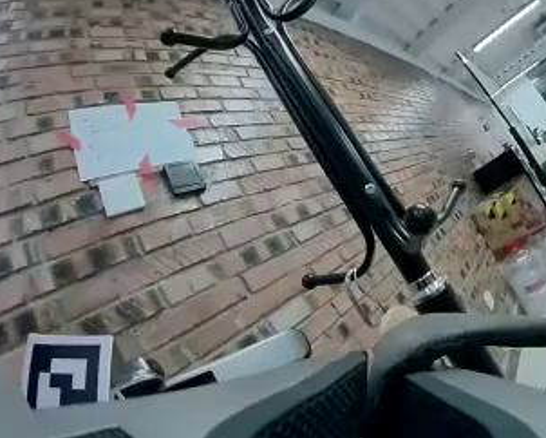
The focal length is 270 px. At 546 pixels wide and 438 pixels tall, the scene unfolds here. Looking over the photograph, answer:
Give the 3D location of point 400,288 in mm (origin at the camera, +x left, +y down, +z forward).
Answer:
(-438, 257, 883)

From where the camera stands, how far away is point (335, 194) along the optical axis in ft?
3.146

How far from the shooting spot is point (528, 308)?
1159 mm

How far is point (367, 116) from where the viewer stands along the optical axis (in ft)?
4.413

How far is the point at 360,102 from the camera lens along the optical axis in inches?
54.34

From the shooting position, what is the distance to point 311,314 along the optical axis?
709mm

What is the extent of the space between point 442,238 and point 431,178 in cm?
42.8

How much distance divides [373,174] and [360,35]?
91.68 inches

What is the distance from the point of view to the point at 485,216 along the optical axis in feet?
4.399

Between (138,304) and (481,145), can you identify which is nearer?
(138,304)

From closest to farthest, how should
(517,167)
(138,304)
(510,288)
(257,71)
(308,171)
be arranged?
(138,304) → (308,171) → (257,71) → (510,288) → (517,167)

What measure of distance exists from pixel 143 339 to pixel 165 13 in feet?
3.687

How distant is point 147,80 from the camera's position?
823 millimetres

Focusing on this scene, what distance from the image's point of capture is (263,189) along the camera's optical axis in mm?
833

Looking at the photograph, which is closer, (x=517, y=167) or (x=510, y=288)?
(x=510, y=288)

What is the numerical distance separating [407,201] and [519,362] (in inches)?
40.73

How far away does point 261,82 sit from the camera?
3.474 ft

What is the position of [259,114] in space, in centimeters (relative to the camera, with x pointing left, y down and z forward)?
(6.1, -36.2, 97.3)

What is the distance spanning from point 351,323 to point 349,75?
55.01 inches

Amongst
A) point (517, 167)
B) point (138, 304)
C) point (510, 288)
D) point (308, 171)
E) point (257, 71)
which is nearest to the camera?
point (138, 304)

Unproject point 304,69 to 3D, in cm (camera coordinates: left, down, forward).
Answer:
(-2.9, -18.4, 32.1)

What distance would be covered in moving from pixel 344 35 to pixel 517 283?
7.088 feet

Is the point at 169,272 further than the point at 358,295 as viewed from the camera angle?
No
